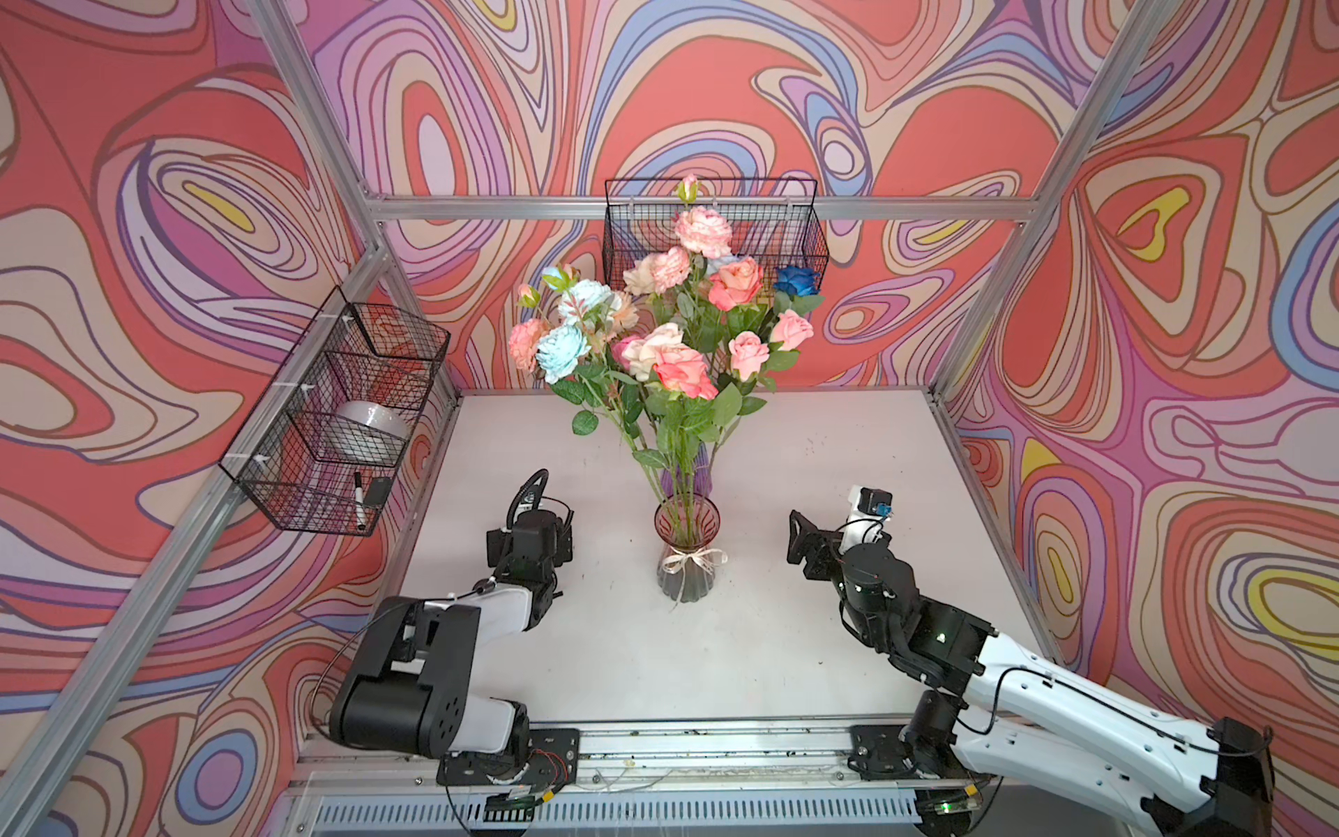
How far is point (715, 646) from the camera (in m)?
0.854
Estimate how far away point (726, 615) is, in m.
0.891
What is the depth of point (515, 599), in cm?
62.5
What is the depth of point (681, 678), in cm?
83.2
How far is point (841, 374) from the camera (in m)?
1.270
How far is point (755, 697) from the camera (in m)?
0.810
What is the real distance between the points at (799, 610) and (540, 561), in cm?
46.1
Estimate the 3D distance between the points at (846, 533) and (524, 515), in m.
0.453
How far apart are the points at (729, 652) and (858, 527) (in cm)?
33.9
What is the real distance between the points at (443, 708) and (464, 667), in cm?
3.8
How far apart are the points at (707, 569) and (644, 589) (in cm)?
17.6
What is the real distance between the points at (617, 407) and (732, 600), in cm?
43.8
